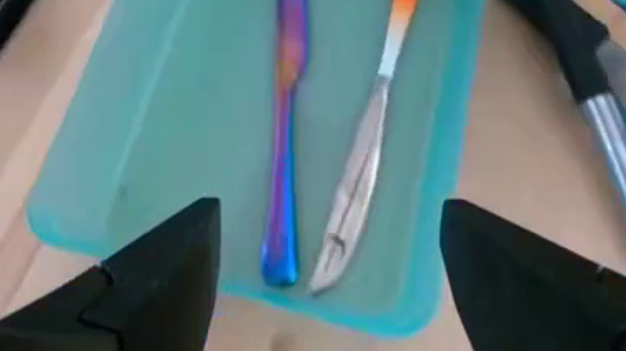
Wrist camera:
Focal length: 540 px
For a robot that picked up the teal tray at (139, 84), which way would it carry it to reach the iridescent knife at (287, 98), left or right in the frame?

right

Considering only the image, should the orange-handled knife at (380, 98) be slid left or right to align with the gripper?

left

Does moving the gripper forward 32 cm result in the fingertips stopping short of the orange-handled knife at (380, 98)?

no

